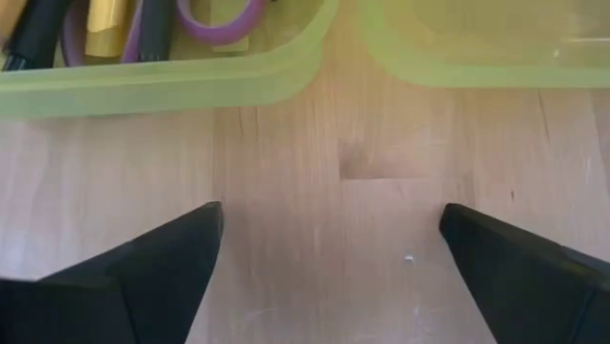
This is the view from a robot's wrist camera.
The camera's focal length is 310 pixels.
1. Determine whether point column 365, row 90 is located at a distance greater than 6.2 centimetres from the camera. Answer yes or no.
Yes.
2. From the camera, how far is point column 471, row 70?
The range from the camera to point column 471, row 70 is 11.5 centimetres.
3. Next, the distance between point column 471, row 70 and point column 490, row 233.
The distance of point column 471, row 70 from point column 490, row 233 is about 6.4 centimetres.
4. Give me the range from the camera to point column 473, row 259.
The camera depth at point column 473, row 259 is 9.2 centimetres.
